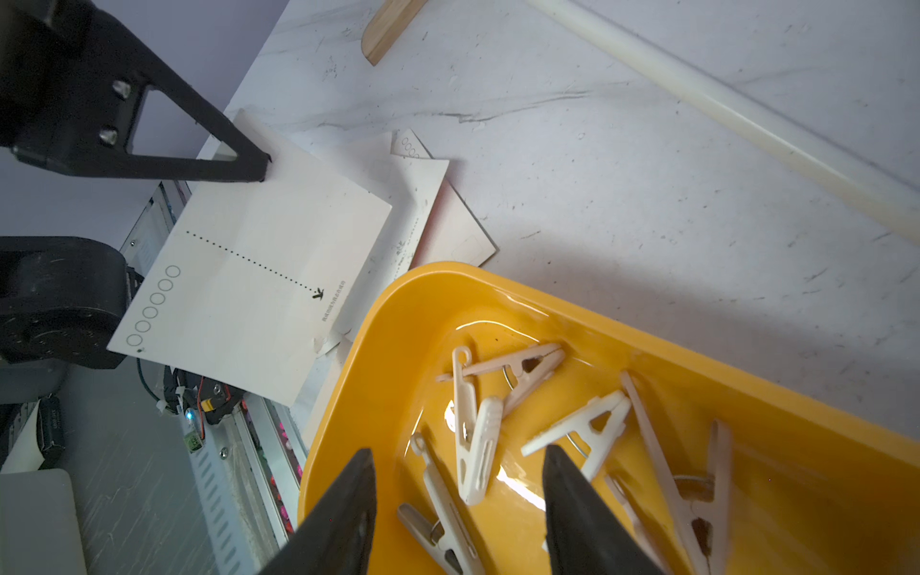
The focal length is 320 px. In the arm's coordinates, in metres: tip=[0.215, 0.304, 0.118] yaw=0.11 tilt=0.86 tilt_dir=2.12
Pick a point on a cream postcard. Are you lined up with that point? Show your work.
Cream postcard: pixel (249, 279)
Going straight down, the gripper lands at: (533, 428)
Offset right in the picture ≈ -0.150 m
Offset up in the picture ≈ 0.077 m
Picture right, in the arm's axes = (cos(yaw), sin(yaw)) = (cos(0.11), sin(0.11)) = (0.994, 0.110)
Picture up, in the arm's axes = (-sin(yaw), cos(yaw)) = (-0.110, 0.994)
Move = offset right * picture right + offset up * picture up = -0.150 * (0.994, 0.110) + 0.077 * (-0.110, 0.994) = (-0.158, 0.060) m
Target = tip + move = (0.215, 0.304) + (-0.158, 0.060) = (0.057, 0.364) m
Distance to move = sqrt((-0.158)^2 + 0.060^2) = 0.169 m
Lined up (within 0.02 m)? 0.169 >= 0.02, so no
